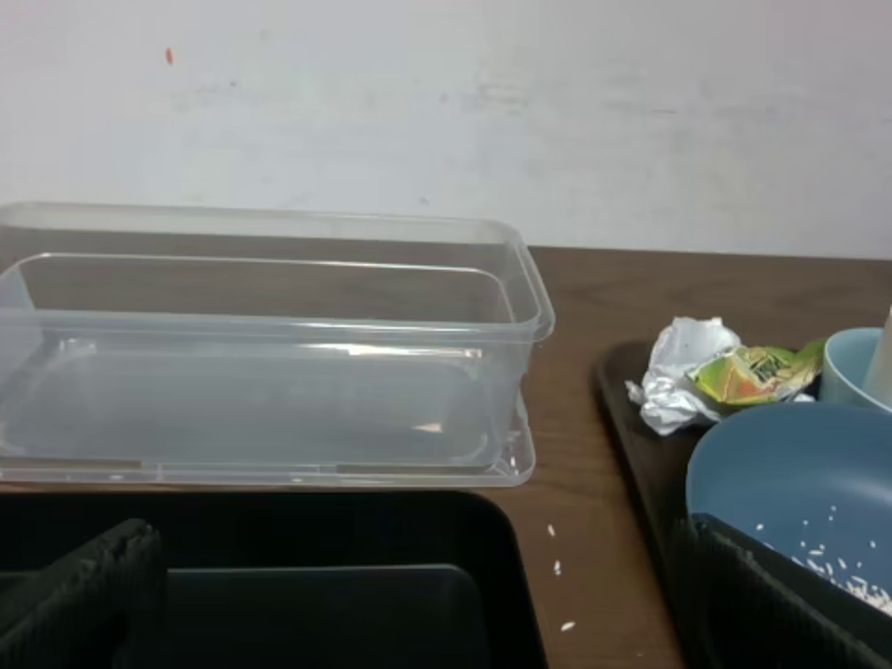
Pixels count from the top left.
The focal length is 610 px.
Which border of the image, left or right, is nearer to the large blue bowl located at column 852, row 484?
a) right b) left
Answer:
a
If you ran np.flipud on the photo, which side would the large blue bowl located at column 852, row 484 appear on, right or left?
a) left b) right
Answer:
b
